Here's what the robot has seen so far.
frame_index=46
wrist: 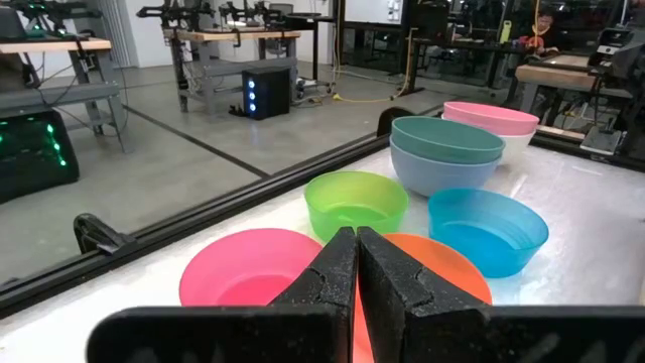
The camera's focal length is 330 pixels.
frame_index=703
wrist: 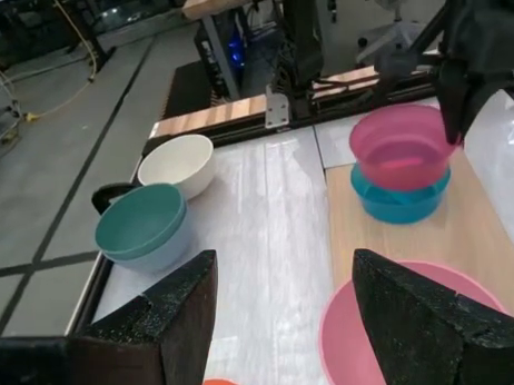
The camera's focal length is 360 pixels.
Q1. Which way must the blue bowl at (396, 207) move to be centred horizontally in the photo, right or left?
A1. left

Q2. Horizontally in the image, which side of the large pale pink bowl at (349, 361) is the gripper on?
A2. left

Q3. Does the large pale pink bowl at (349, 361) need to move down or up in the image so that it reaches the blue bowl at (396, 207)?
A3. up

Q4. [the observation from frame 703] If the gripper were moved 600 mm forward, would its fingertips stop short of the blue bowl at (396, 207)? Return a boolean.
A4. false

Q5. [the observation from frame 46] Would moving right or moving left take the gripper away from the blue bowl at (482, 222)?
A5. left

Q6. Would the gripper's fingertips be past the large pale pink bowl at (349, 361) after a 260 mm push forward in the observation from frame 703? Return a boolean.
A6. true

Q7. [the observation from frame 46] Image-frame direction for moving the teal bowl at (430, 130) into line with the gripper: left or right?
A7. left

